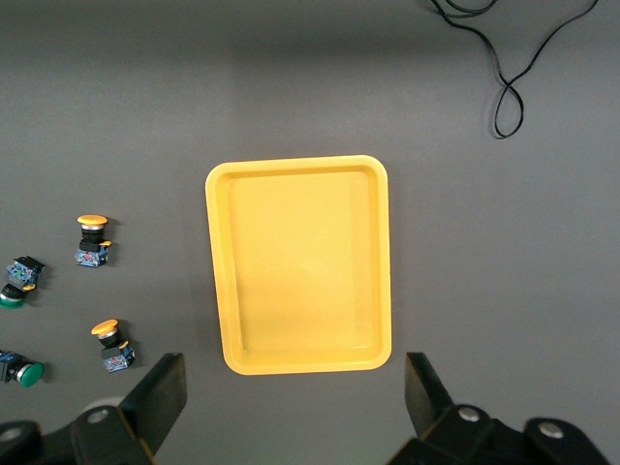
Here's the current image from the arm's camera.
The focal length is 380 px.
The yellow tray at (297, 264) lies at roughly fifty-nine centimetres from the camera.
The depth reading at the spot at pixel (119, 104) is fifty-six centimetres.
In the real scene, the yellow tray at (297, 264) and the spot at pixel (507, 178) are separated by thirty-five centimetres, point to point.
